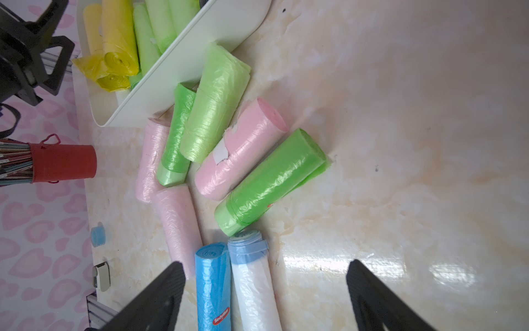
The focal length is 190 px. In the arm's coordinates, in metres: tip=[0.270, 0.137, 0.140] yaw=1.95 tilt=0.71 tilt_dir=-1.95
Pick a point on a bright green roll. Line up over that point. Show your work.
Bright green roll: at (224, 79)
Spot straight below the gripper: (325, 216)
Offset right in the picture ≈ -0.102 m
Offset up in the picture ≈ 0.144 m
Picture right, in the arm's axes = (cos(yaw), sin(yaw)) = (cos(1.95), sin(1.95)) = (-0.370, 0.929)
Picture up, in the arm's axes = (-sin(yaw), cos(yaw)) = (-0.929, -0.370)
Move = offset right * picture right + offset up * picture up = -0.102 * (-0.370, 0.929) + 0.144 * (-0.929, -0.370) = (-0.096, -0.148) m
Goal = tip + move = (0.270, 0.137) + (-0.096, -0.148) = (0.174, -0.011) m
Length of the move = sqrt((-0.096)^2 + (-0.148)^2) = 0.176 m
Lined up before the move (within 0.02 m)? 0.176 >= 0.02, so no
